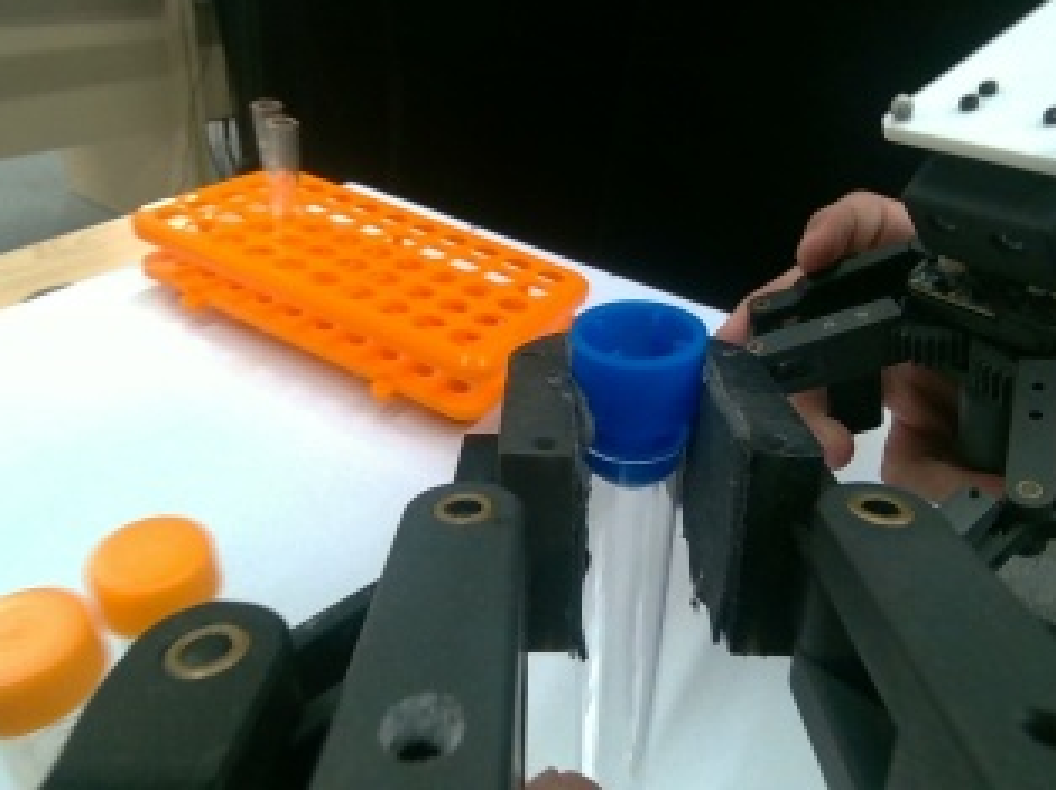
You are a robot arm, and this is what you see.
in this photo, which way does the orange cap located at 25,650 have to slide to end up at the blue cap located at 637,337: right or left? -> right
To bring the blue cap located at 637,337 to the orange rack located at 385,290, should the robot move it toward the left or the right side of the image? -> left
is the blue cap located at 637,337 narrow enough for a gripper opening of 3 centimetres? Yes or no? -> yes
Toward the orange rack located at 385,290: does the orange cap located at 25,650 go closer to the camera or farther from the camera? -> farther
